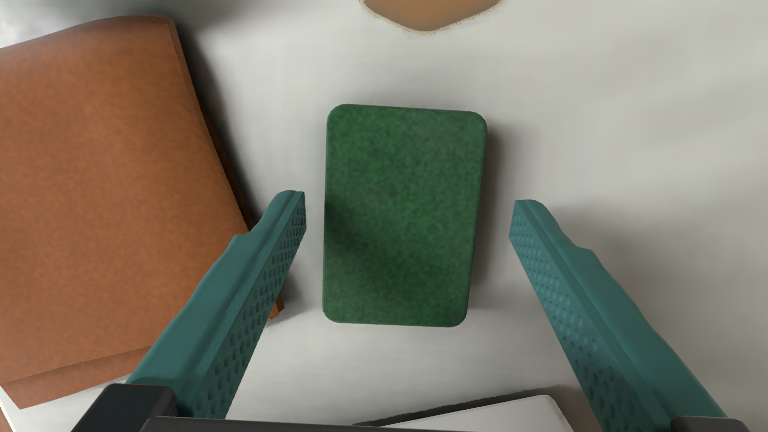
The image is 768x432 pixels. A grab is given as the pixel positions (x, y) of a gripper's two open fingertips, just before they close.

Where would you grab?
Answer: [[305, 205], [488, 214]]

